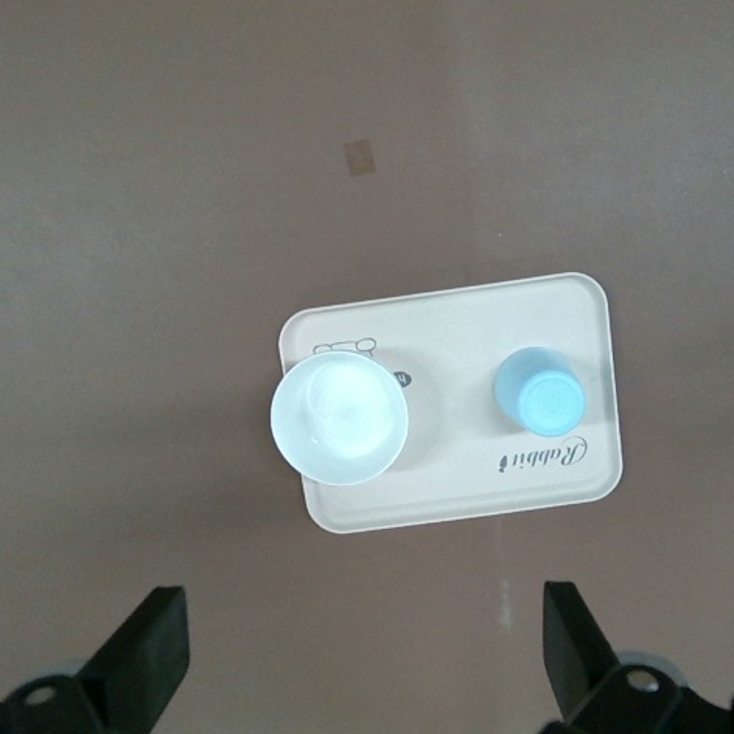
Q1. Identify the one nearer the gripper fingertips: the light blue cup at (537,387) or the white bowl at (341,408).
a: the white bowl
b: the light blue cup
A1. b

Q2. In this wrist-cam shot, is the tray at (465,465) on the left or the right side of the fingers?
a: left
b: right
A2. b

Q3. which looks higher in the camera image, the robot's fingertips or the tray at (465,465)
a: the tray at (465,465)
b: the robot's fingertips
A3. a

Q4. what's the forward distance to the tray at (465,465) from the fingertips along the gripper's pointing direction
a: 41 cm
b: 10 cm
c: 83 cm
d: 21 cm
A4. a

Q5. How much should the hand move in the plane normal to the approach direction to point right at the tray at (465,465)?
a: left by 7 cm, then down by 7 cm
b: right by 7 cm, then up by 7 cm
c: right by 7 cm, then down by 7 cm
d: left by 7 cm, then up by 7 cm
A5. c

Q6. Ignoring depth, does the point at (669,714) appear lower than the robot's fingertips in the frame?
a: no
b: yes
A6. b

